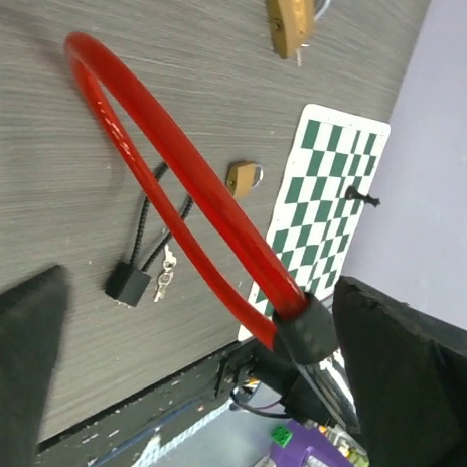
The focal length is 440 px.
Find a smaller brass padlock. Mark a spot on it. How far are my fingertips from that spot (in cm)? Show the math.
Where the fingertips would meet: at (203, 280), depth ≈ 14.9 cm
Smaller brass padlock: at (246, 170), depth ≈ 45.1 cm
Forward = object depth - fingertip depth = 45.1 - 14.9 = 30.2 cm
Right of the fingertips ≈ 3.8 cm
Down from the fingertips ≈ -7.6 cm
Total distance = √(forward² + right² + down²) = √(30.2² + 3.8² + (-7.6)²) = 31.4 cm
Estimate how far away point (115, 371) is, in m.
0.427
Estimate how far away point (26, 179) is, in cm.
28.1
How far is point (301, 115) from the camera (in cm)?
52.0
